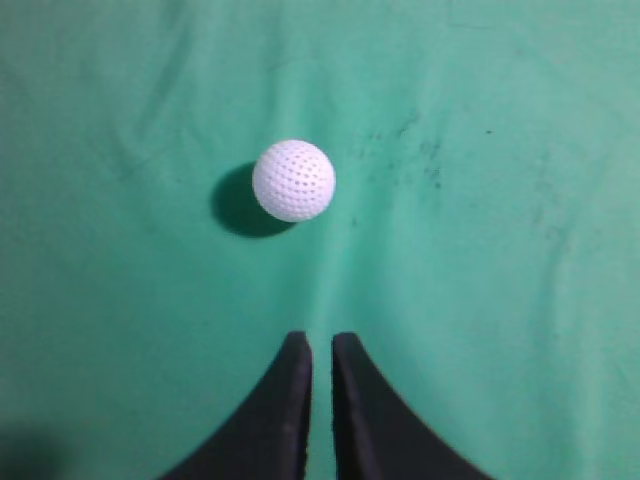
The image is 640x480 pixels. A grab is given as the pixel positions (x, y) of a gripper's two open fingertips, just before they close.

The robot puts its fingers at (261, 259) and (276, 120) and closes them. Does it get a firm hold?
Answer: Yes

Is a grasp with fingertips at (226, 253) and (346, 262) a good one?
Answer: No

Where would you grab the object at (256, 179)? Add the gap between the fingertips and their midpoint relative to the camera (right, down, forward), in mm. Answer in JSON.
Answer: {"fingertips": [[234, 185], [350, 196]], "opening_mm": 60, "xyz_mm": [-15, -16, 253]}

